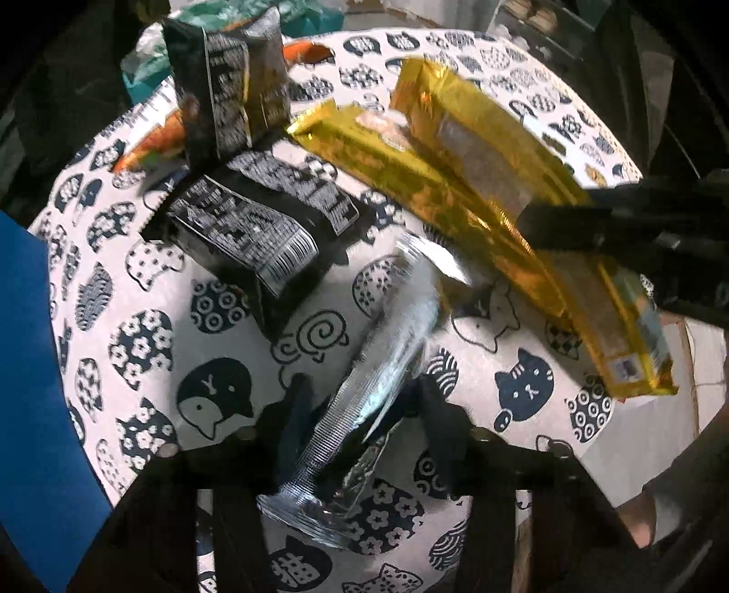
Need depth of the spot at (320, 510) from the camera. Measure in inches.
3.4
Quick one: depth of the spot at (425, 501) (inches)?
4.2
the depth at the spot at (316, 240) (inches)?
4.8
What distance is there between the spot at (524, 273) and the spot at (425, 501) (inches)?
5.0
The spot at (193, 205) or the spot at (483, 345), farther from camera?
spot at (483, 345)
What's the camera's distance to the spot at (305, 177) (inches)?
5.2
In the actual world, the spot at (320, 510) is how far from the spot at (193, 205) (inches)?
5.8
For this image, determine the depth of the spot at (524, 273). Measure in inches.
5.2
